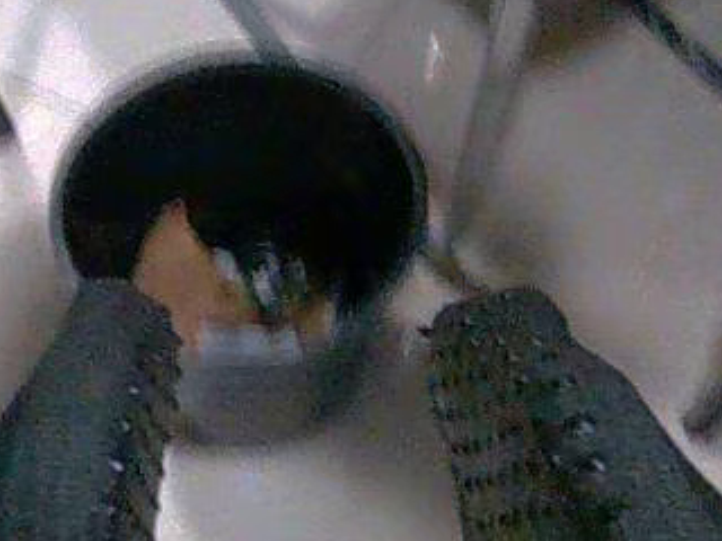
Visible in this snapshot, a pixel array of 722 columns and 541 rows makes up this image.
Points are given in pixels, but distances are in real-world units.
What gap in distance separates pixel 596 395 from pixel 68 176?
1.843 feet

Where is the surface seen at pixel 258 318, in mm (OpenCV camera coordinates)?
(-86, 40, 759)

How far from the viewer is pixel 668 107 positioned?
0.930 metres

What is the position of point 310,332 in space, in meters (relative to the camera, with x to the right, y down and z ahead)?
(-0.042, 0.050, 0.751)

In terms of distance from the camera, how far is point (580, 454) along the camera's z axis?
70 mm

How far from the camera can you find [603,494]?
0.067m

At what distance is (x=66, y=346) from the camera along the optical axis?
81 millimetres

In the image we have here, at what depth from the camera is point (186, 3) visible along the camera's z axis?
0.972 meters

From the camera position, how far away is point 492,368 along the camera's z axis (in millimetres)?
88

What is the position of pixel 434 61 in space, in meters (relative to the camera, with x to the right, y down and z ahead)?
(0.073, -0.213, 0.945)

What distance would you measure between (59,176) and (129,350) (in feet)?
1.781

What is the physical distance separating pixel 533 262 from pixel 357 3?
1.128 ft

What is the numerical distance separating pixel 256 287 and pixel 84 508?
2.280 feet

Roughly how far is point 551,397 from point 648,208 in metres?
0.843

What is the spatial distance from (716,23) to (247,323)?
1.911ft

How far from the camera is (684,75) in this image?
0.946 m

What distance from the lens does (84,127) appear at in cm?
60.4

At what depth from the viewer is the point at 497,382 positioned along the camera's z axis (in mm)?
85
